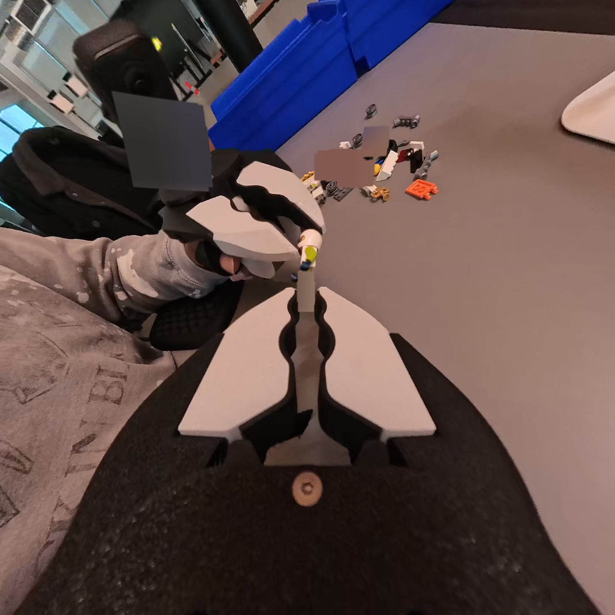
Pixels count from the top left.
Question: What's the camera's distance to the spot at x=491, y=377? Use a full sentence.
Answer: In camera coordinates, the spot at x=491, y=377 has a depth of 15.3 centimetres.

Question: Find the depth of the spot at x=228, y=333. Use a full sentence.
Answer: The camera sees the spot at x=228, y=333 at a depth of 9.4 centimetres.

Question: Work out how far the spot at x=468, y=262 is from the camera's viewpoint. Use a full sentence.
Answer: The distance between the lens and the spot at x=468, y=262 is 19.4 centimetres.

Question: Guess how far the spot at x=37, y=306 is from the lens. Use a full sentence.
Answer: From the viewpoint of this photo, the spot at x=37, y=306 is 26.1 centimetres away.

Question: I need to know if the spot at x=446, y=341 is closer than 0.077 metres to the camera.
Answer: no

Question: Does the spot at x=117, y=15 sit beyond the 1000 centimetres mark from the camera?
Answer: no

